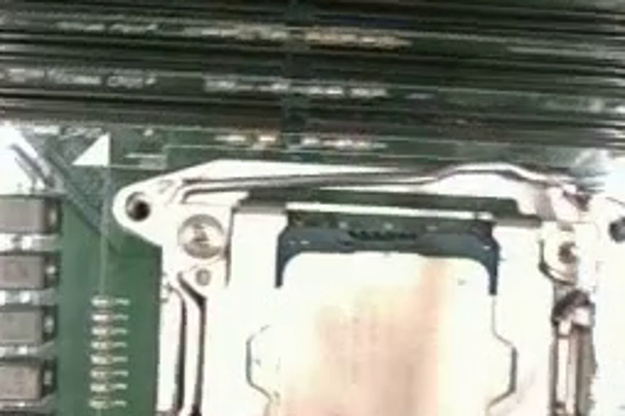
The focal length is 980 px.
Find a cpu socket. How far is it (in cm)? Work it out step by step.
Position in the image: (377, 355)
Endpoints: (157, 357), (588, 362)
Span in pixels = sqrt((588 - 157)^2 + (362 - 357)^2) = 431 px
Actual span: about 8.4 cm
Depth = focal length * actual span / span in pixels = 980 * 8.4 / 431 = 19.1 cm
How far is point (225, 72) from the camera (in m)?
0.188
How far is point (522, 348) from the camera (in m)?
0.188
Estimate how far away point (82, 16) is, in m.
0.185
